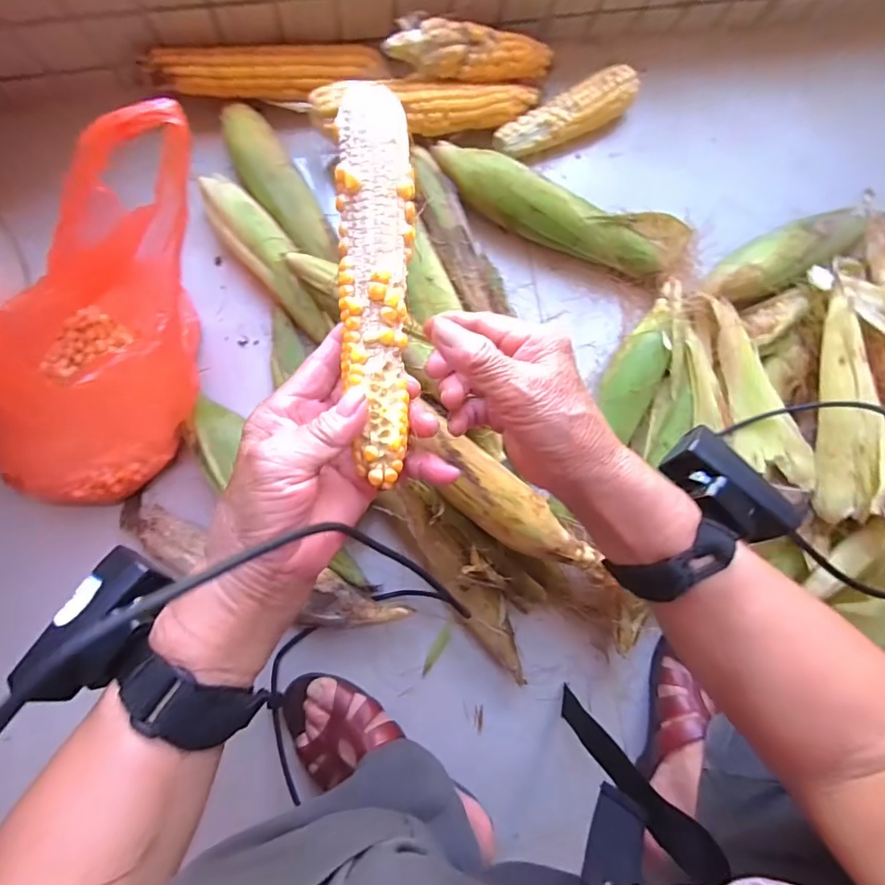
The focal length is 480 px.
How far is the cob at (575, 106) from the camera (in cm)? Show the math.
Endpoints: (500, 151), (638, 75)
Physical size ≈ 15.8 cm
Apparent size = sqrt((638 - 500)^2 + (151 - 75)^2) = 158 px
Distance from the camera = focal length * physical size / apparent size = 480 * 15.8 / 158 = 48.0 cm
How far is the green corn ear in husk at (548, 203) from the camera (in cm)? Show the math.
Endpoints: (434, 157), (690, 251)
Physical size ≈ 26.8 cm
Apparent size = sqrt((690 - 434)^2 + (251 - 157)^2) = 273 px
Distance from the camera = focal length * physical size / apparent size = 480 * 26.8 / 273 = 47.1 cm
